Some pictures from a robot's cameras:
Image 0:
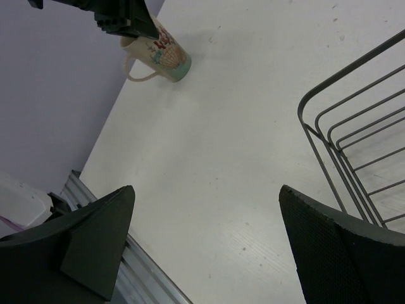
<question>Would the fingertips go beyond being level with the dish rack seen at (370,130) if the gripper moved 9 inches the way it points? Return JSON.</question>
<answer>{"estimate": true}</answer>
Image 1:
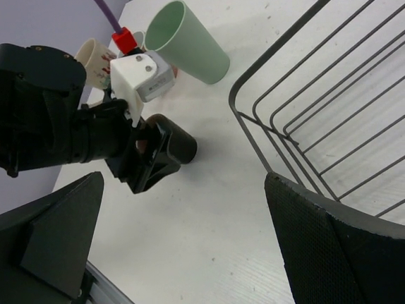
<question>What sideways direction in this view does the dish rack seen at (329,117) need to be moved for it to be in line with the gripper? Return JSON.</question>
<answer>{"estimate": "left"}</answer>
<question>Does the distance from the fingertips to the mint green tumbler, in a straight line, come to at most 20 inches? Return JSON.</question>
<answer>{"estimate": true}</answer>
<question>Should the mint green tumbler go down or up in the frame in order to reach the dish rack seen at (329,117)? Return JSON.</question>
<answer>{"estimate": "down"}</answer>
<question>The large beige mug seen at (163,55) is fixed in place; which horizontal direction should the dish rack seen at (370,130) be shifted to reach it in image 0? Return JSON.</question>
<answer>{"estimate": "left"}</answer>
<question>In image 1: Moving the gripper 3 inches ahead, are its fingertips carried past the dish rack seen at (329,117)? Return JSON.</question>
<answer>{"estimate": false}</answer>
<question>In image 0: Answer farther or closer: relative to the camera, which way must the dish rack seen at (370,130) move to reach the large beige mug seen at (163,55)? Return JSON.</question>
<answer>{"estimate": "farther"}</answer>
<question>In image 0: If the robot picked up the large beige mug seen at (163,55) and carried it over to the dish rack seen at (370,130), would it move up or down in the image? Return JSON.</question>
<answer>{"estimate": "down"}</answer>
